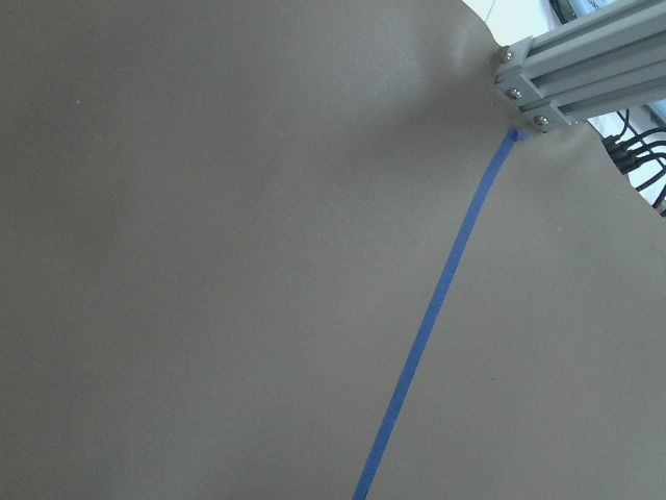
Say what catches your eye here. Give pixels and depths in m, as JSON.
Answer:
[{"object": "aluminium post", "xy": [562, 61], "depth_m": 0.306}]

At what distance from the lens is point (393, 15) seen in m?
0.312

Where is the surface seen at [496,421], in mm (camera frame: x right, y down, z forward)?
(121, 125, 356)

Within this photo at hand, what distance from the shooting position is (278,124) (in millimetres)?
276

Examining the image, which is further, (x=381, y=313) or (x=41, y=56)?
(x=381, y=313)

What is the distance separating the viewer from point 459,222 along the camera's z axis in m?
0.339

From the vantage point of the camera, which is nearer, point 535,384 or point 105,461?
point 105,461

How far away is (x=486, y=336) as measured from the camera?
35.1cm

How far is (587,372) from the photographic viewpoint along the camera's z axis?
40.7 cm

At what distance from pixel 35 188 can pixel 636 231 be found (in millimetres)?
468

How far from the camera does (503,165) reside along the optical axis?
14.12 inches

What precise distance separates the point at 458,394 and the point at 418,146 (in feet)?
0.570

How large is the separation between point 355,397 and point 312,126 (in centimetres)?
16.7

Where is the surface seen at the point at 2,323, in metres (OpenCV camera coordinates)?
(-0.147, 0.032, 0.214)

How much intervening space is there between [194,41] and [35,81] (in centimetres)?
7.8

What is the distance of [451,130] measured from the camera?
1.101 feet

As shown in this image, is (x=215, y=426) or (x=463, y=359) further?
(x=463, y=359)

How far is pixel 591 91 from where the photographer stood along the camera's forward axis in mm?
317
